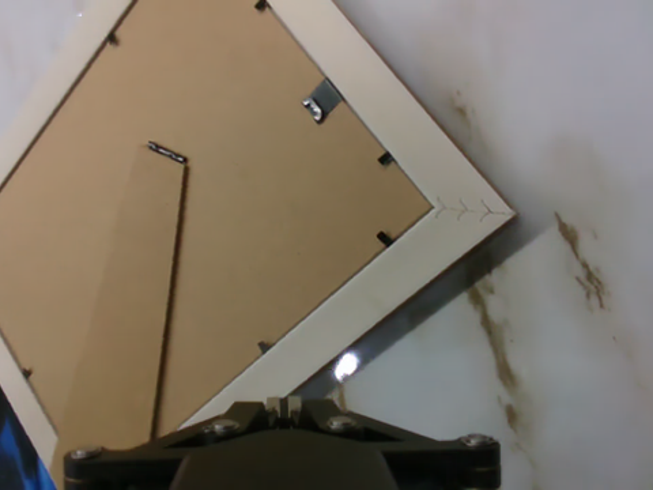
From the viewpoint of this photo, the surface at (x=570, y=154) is 27.7 centimeters away.
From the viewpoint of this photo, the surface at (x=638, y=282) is 26.9 centimeters away.
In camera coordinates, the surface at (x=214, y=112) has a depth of 34.8 centimeters.
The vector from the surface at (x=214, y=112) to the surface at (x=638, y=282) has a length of 23.0 centimeters.
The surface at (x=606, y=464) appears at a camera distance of 28.0 centimeters.
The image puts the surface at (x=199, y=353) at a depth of 35.9 centimeters.
